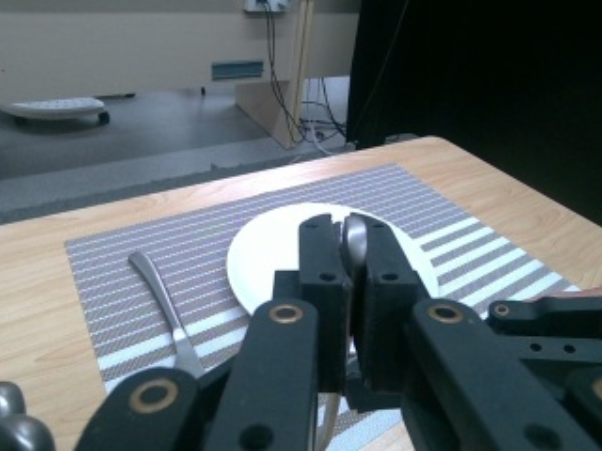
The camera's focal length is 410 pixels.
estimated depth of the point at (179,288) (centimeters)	36.7
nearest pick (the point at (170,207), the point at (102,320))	point at (102,320)
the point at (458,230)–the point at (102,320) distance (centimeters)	39.5
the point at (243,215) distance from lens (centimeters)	46.5
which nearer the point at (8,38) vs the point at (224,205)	point at (224,205)
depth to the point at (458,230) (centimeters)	49.4
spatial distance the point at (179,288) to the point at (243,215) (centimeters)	12.7
